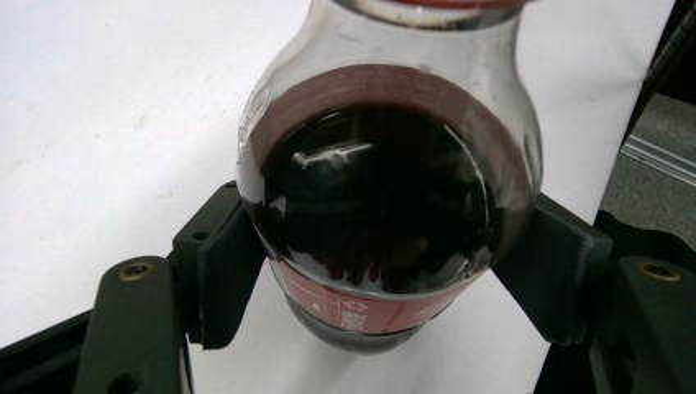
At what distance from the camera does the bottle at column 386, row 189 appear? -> 6.7cm
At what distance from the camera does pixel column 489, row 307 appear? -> 18.3cm
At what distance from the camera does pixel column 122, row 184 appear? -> 21.8cm
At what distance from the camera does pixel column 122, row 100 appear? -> 25.1cm
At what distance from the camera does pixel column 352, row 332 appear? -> 9.8cm
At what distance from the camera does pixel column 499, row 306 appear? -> 18.4cm
